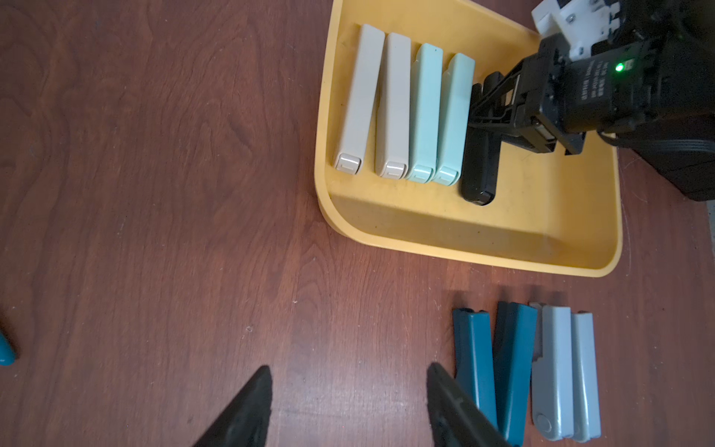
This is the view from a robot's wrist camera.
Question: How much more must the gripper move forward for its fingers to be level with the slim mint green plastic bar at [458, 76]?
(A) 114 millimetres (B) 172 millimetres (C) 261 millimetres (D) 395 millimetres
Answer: (C) 261 millimetres

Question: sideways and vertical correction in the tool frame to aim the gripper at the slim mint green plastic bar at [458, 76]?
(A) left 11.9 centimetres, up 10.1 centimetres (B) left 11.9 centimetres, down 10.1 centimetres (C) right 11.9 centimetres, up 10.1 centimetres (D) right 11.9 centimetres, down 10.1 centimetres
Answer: (C) right 11.9 centimetres, up 10.1 centimetres

